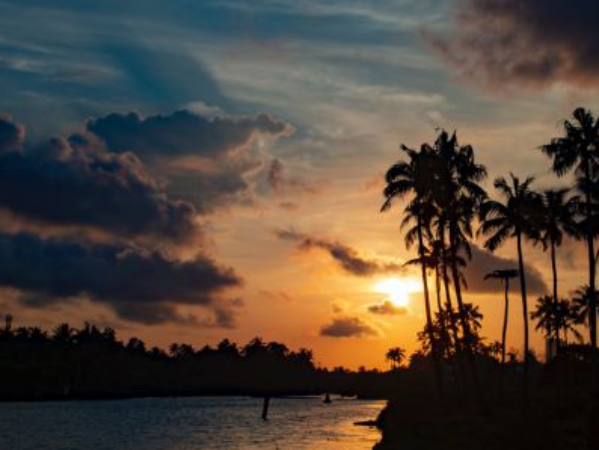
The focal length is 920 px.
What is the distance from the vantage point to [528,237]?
2819 inches

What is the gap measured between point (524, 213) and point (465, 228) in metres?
4.68

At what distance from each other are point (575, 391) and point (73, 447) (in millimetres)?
40394

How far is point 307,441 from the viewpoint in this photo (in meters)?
77.5

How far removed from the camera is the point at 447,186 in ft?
226

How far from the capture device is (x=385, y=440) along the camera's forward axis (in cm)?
5820

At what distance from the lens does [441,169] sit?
6854 centimetres

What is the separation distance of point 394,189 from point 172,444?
92.8 feet

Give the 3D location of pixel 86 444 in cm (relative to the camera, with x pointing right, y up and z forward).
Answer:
(-1733, -1809, 7884)

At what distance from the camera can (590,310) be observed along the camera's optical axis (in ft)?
216

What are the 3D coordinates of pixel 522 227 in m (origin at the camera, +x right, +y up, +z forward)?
(17.33, -0.18, 70.06)

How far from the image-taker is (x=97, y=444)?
3113 inches

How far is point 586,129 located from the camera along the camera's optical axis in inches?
2503

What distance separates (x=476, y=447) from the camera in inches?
1733

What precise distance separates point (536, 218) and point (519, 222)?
1453 mm

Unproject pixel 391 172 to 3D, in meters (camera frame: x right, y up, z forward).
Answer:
(7.11, 4.02, 70.57)
